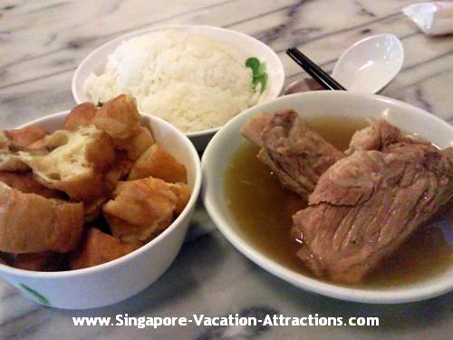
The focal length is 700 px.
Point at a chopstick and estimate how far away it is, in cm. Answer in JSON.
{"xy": [313, 70], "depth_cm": 57.7}
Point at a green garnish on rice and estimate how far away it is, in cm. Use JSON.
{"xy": [257, 72], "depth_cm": 58.8}
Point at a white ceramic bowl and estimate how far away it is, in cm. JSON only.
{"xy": [211, 32], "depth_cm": 62.1}
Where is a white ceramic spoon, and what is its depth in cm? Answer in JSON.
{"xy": [362, 66], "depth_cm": 61.7}
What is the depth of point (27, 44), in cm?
69.4
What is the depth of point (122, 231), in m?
0.43
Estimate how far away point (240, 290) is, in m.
0.45
